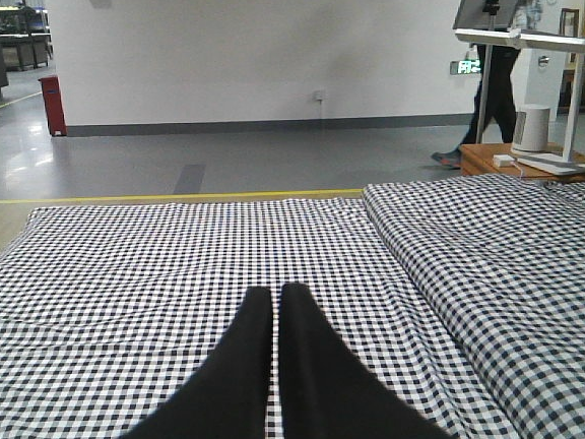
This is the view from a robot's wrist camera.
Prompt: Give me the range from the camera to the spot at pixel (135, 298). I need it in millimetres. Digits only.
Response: 1037

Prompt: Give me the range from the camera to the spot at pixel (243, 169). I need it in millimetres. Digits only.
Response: 3615

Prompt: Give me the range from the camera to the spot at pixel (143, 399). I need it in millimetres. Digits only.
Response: 765

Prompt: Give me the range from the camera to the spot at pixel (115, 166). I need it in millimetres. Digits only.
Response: 3755

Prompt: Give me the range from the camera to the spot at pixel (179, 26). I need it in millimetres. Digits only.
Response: 4360

